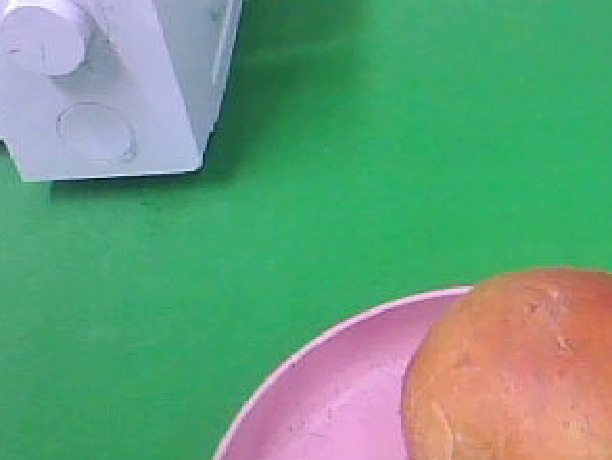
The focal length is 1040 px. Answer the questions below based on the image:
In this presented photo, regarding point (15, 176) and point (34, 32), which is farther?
point (15, 176)

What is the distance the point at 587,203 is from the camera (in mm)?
504

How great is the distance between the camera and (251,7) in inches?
26.17

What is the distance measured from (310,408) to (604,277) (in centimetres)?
14.6

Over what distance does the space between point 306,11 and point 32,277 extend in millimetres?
240

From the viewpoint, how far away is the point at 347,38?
0.627m

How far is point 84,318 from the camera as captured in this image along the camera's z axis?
1.651 feet

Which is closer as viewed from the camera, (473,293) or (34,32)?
(473,293)

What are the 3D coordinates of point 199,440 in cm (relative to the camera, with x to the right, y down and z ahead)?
(-4.5, 8.8, 44.4)

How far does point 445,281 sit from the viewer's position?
0.482 m

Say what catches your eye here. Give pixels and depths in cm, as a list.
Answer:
- burger (567, 442): 31.4 cm

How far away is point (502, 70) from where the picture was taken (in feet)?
1.923

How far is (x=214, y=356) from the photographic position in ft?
1.555

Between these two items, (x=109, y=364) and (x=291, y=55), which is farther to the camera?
(x=291, y=55)

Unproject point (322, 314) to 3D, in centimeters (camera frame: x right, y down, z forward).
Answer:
(0.8, 3.9, 48.0)

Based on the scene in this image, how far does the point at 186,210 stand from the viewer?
1.784 feet

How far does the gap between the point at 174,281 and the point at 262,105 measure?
5.15 inches

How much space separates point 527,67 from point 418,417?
0.295 metres
